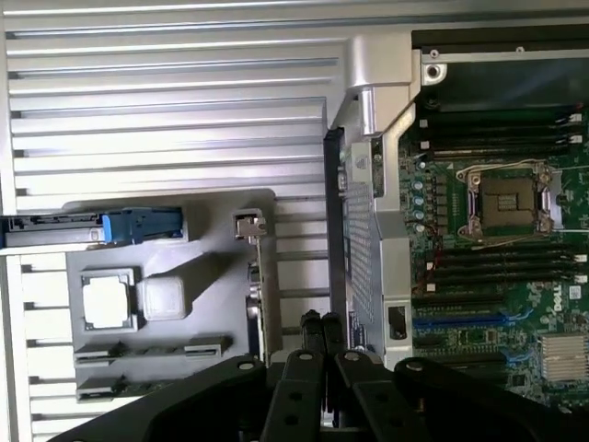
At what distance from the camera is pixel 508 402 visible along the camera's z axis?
0.275 feet

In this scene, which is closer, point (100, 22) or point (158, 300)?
point (158, 300)

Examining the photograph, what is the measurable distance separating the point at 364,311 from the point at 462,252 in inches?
5.96

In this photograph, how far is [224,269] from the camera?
368mm

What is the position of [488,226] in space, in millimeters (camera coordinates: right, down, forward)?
(193, 2, 358)

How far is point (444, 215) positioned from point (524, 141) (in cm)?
10.8

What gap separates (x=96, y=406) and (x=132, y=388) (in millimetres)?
56

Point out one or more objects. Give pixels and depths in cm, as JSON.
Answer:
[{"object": "motherboard", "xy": [501, 267], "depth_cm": 35.9}]

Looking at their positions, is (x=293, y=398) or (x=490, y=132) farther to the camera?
(x=490, y=132)

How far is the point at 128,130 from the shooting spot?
374 millimetres

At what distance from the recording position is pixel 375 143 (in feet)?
0.743

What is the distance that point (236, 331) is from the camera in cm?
37.0

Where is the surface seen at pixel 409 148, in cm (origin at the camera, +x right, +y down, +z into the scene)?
(11.4, -7.5, 35.3)

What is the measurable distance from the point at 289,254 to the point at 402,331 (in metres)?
0.183

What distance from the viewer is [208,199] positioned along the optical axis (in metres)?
0.368

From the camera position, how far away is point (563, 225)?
36.0cm

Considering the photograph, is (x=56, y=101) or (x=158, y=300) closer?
(x=158, y=300)

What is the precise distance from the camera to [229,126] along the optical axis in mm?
373
